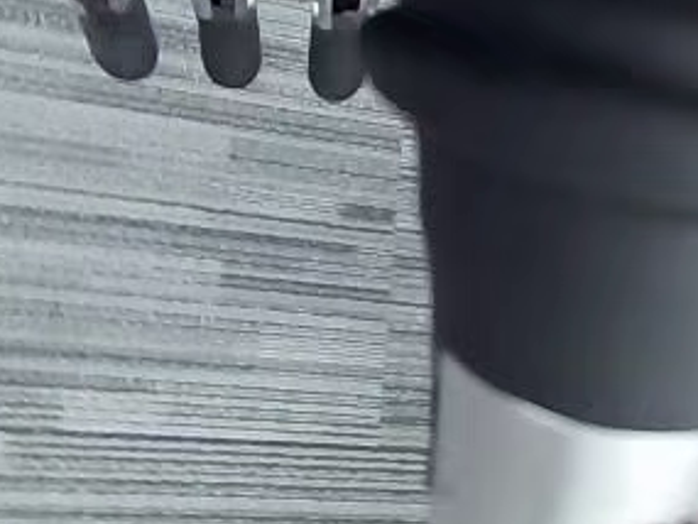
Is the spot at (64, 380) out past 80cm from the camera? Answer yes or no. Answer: No.
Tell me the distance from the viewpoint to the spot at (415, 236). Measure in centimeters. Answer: About 64.2cm.
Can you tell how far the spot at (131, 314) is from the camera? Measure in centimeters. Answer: About 56.9cm.
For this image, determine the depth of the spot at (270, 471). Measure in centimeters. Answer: About 59.2cm.
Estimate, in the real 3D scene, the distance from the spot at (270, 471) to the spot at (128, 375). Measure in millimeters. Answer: About 134mm.
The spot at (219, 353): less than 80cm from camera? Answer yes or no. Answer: Yes.
